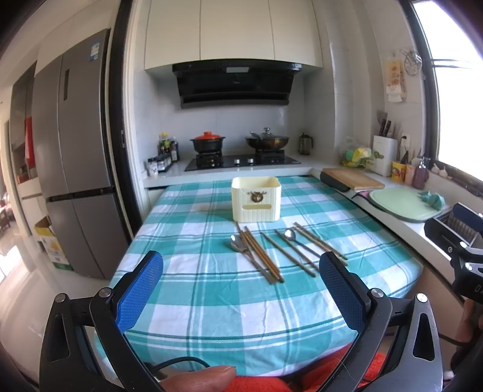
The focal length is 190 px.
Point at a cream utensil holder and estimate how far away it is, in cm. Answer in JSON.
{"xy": [255, 196], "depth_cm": 59.6}
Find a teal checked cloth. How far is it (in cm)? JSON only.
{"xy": [212, 308], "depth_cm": 32.1}
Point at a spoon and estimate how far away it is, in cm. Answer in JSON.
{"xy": [290, 236], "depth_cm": 53.4}
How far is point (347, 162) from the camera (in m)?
1.09
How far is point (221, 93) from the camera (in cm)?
126.8
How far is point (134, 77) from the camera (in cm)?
77.5
